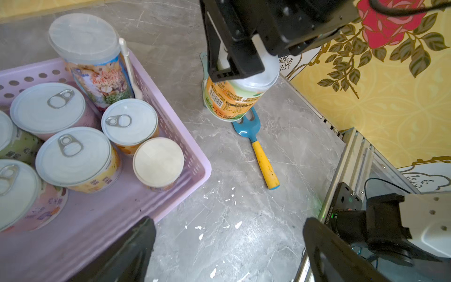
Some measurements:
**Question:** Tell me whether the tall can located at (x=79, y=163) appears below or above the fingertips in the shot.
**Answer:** Above

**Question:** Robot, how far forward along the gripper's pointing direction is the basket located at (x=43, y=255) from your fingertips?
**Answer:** 5.5 cm

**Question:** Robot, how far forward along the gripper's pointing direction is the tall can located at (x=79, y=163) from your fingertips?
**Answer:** 10.2 cm

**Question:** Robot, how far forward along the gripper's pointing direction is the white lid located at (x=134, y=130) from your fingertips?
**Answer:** 15.5 cm

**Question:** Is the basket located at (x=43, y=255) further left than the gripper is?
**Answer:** Yes

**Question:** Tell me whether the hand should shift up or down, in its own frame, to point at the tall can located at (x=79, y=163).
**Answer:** Down

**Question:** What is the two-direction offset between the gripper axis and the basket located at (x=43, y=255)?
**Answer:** Left: 23.7 cm, down: 13.2 cm

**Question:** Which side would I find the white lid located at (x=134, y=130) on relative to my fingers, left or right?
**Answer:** Left

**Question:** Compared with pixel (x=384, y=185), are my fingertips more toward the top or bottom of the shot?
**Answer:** Bottom

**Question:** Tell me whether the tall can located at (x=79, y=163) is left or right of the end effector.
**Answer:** Left

